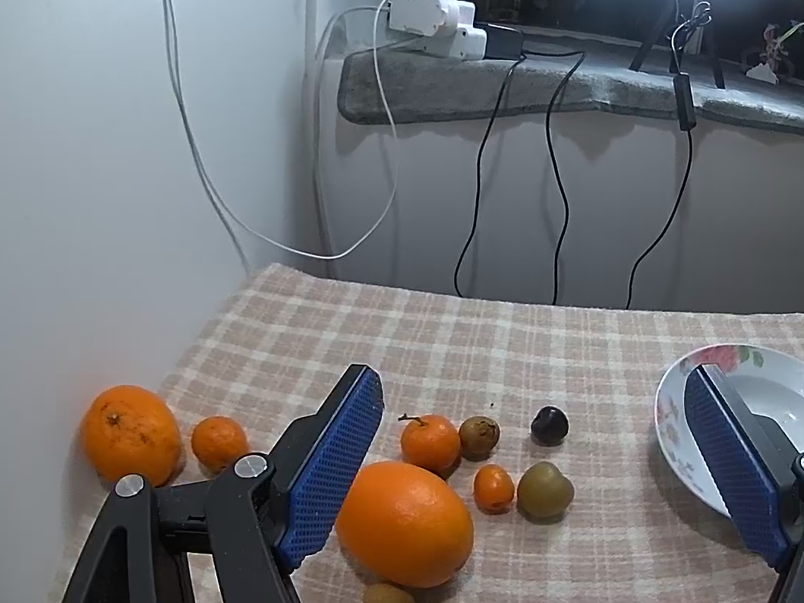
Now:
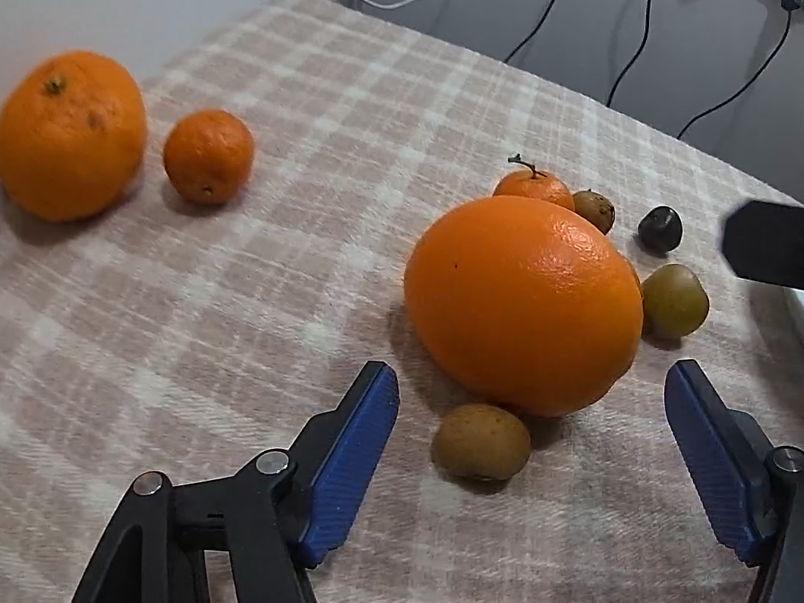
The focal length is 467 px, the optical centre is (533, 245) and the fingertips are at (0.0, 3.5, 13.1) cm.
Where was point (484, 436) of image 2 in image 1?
[377, 601]
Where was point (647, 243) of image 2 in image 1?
[539, 437]
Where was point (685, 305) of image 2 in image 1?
[552, 492]
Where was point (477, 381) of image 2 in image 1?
[373, 572]
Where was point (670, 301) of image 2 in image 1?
[539, 492]
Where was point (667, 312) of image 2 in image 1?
[533, 502]
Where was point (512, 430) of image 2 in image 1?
[394, 597]
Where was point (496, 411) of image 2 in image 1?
[390, 588]
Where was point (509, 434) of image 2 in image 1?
[393, 599]
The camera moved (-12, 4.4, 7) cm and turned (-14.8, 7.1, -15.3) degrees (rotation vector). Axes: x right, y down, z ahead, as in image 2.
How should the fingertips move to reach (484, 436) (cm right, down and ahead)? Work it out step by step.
In image 1: (377, 601)
Lens distortion: too large to triangulate
Estimated depth ≈ 12.0 cm
Right of the camera ≈ -1.4 cm
Down from the camera ≈ 5.2 cm
From the fingertips = (right, down, depth) - fingertips = (-1.4, 5.2, 12.0) - (0.0, 3.5, 13.1) = (-1.4, 1.7, -1.1) cm
Between the fingers? maybe
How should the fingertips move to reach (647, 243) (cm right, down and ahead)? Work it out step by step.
In image 1: (539, 437)
Lens distortion: small
Corrected for the turn = (539, 437) rotated by (14.8, -7.1, 15.3) degrees = (450, 297)
Parallax in x = 450 - 647 = -197 px
Pixels from centre = 450 - 533 = -83 px
Depth = (focal length × move right - pixels from centre × move ahead) / parallax = (467 × (-12) - (-83) × 7) / (-197) = (-5604 - (-581)) / (-197) = -5023 / (-197) = 25.5 cm
Right of the camera = (x - centre x) × depth / focal length = (647 - 533) × 25.5 / 467 = 6.2 cm
Down from the camera = (y - centre y) × depth / focal length = (243 - 245) × 25.5 / 467 = -0.1 cm
From the fingertips = (right, down, depth) - fingertips = (6.2, -0.1, 25.5) - (0.0, 3.5, 13.1) = (6.2, -3.6, 12.4) cm
Between the fingers? no
